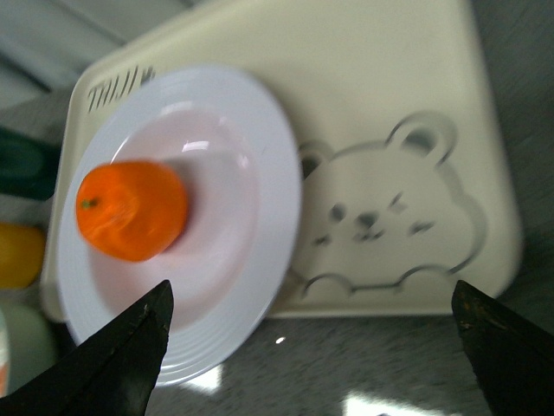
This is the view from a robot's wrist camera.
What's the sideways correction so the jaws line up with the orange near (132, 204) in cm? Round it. It's 10 centimeters to the left.
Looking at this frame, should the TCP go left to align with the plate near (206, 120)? Yes.
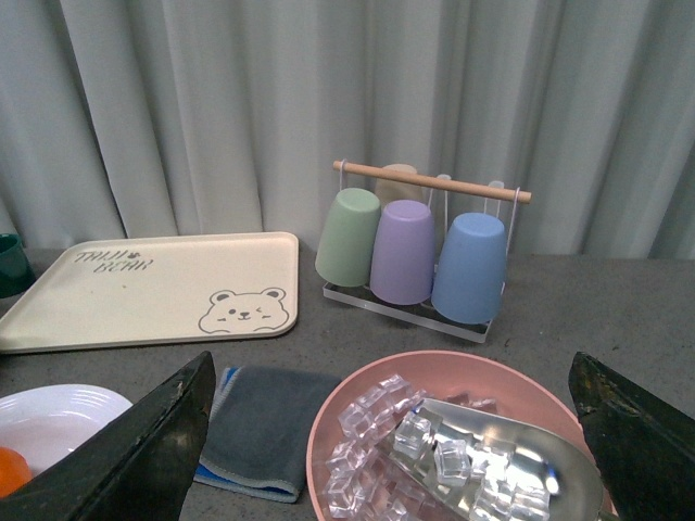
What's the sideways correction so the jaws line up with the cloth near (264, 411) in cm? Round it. It's 9 centimeters to the left.
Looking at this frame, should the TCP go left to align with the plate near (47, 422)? Yes.
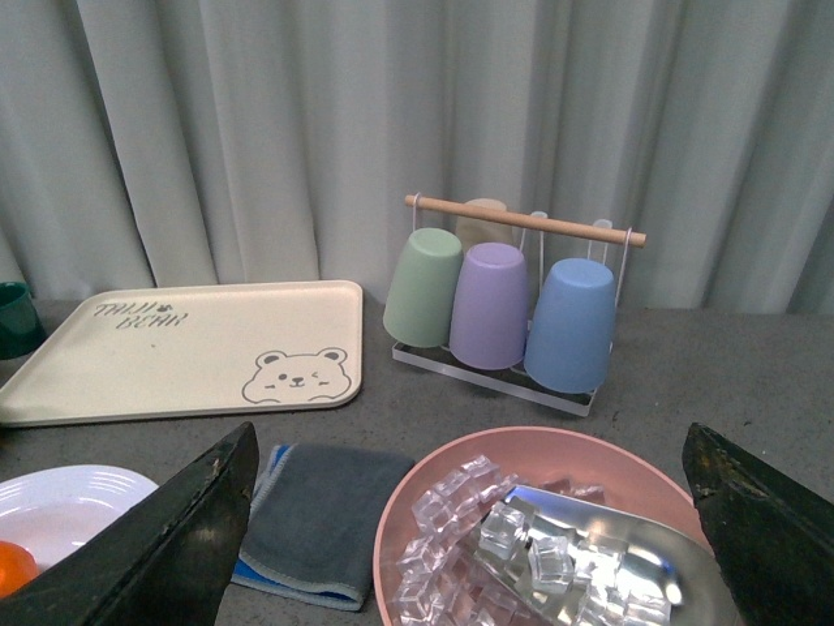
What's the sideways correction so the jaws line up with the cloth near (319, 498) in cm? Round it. It's 9 centimeters to the left.
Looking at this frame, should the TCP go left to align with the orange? Yes.
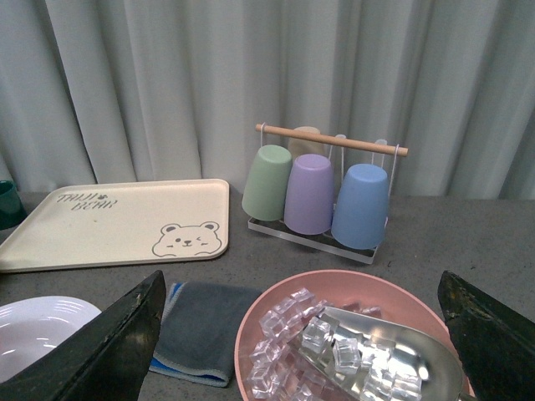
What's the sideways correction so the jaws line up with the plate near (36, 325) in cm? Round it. It's 29 centimeters to the left.
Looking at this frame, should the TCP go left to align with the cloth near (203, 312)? Yes.
